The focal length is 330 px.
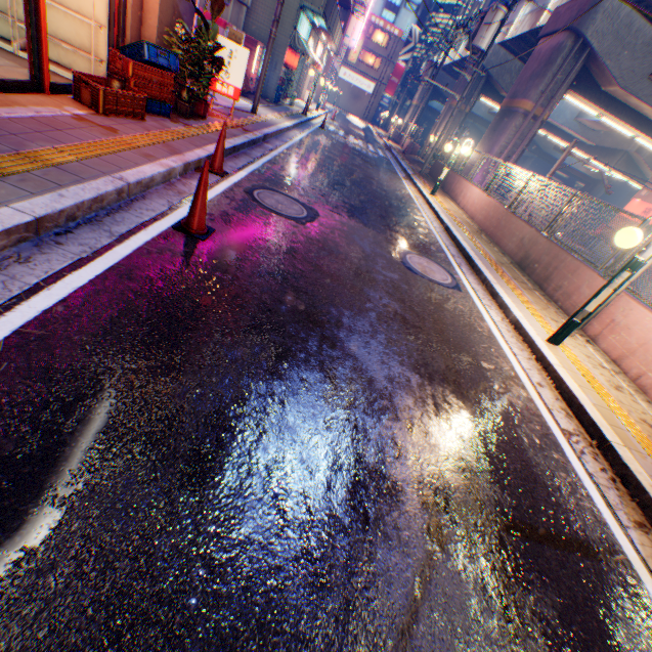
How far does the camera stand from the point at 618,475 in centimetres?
356

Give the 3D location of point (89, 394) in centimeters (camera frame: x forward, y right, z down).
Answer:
(202, -146, 42)

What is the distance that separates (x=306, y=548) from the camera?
185 cm

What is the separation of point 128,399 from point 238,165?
6.29 m

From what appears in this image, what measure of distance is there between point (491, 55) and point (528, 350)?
30.9m

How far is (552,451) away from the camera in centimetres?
352

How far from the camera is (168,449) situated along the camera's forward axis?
196 cm

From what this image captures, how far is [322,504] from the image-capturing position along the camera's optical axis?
81.8 inches

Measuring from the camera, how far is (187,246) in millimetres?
3767

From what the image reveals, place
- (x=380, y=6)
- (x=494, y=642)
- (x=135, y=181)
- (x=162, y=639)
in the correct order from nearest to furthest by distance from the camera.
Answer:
(x=162, y=639) → (x=494, y=642) → (x=135, y=181) → (x=380, y=6)

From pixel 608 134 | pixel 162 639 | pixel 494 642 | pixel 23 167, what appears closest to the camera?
pixel 162 639

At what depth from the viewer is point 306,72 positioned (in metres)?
27.3

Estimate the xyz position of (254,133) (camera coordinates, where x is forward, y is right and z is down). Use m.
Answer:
(9.25, -2.02, -5.43)

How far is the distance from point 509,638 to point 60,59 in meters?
10.3

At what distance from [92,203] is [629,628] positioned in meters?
5.74

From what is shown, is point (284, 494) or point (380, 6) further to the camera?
point (380, 6)

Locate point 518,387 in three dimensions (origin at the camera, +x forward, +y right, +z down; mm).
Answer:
(4348, 2562, 816)

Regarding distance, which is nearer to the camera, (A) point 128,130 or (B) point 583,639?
(B) point 583,639

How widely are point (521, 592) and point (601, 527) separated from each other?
1.41 metres

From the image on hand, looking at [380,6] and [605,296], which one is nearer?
[605,296]

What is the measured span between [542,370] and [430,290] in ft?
7.00

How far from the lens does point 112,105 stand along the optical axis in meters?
5.38

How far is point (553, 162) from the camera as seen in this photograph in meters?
49.5
